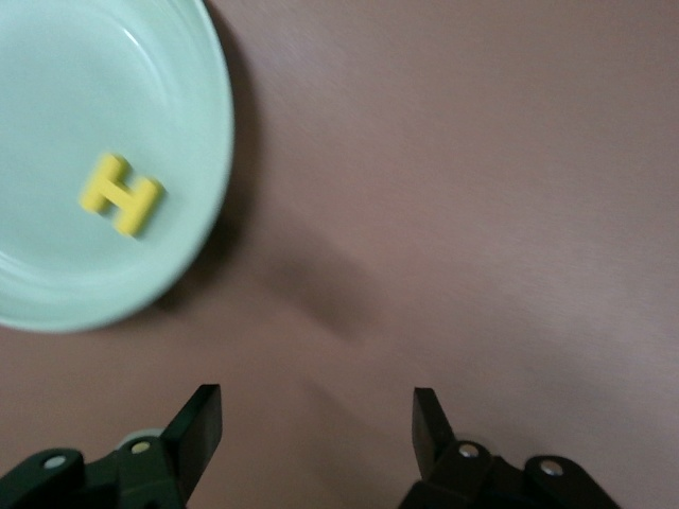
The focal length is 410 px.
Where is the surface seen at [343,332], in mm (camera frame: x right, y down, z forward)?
(0, 38, 216)

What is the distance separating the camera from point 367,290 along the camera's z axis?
0.692 ft

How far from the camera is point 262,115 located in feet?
0.652

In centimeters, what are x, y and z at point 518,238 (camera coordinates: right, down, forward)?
(8.6, -1.0, 20.0)

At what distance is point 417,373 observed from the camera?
0.712 feet

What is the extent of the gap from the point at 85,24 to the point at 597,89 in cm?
24.2

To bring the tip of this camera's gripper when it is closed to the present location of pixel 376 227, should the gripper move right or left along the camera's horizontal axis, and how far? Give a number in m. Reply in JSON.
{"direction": "right", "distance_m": 0.027}

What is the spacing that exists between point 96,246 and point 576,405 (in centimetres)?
26.3

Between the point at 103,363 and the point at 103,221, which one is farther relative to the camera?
the point at 103,363

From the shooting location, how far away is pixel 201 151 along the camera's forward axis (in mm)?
195

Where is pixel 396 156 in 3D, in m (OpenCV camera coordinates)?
(0.026, -0.049, 0.198)

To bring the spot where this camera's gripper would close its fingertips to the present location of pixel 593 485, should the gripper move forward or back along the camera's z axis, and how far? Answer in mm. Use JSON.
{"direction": "back", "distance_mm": 68}

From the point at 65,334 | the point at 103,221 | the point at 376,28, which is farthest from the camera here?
the point at 65,334

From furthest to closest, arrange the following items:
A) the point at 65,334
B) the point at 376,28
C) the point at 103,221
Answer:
the point at 65,334
the point at 103,221
the point at 376,28

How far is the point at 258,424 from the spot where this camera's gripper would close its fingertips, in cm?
8.1

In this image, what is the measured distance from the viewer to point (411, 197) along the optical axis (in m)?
0.201

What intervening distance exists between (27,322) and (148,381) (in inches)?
2.61

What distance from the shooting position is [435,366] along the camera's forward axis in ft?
0.707

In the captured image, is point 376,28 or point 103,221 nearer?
point 376,28

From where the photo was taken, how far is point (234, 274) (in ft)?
0.704

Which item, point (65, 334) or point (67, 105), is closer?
point (67, 105)

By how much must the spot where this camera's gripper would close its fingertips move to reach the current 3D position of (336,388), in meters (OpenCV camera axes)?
(0.007, 0.008, 0.058)

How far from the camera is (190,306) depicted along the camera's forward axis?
22.0cm

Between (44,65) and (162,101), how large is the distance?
63mm

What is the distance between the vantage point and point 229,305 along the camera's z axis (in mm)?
218

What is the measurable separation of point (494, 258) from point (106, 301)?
19.1cm

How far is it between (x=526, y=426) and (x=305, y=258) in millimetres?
148
